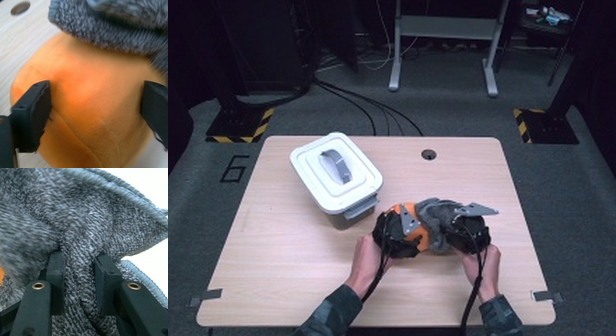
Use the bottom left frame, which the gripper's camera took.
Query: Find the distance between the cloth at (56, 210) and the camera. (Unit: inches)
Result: 3.3in
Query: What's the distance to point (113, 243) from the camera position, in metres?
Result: 0.094m
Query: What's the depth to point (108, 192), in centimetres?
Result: 8.8cm
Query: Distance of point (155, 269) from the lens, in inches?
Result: 7.9in
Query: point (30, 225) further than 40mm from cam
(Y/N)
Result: Y
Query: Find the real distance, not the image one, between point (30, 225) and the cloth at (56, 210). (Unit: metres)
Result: 0.017m
